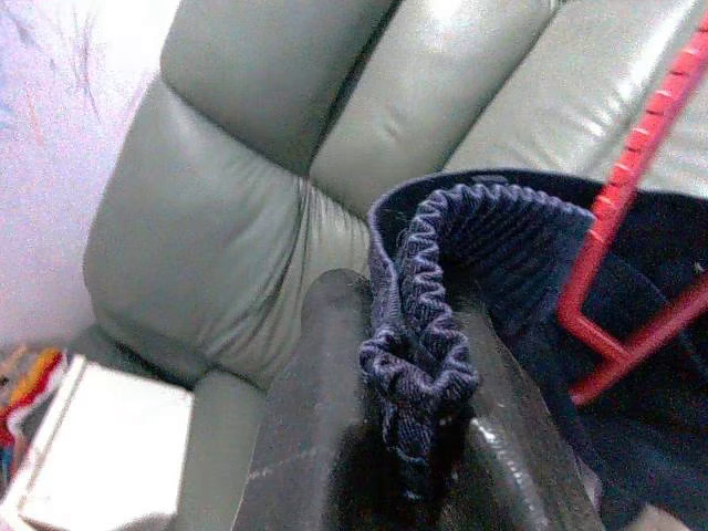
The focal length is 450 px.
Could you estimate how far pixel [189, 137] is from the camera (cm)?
85.9

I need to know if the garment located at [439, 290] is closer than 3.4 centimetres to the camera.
No.

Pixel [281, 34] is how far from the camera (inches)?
30.3

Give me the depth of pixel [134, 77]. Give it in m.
1.010

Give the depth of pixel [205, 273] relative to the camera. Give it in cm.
92.1

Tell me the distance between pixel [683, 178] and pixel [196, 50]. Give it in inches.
30.5

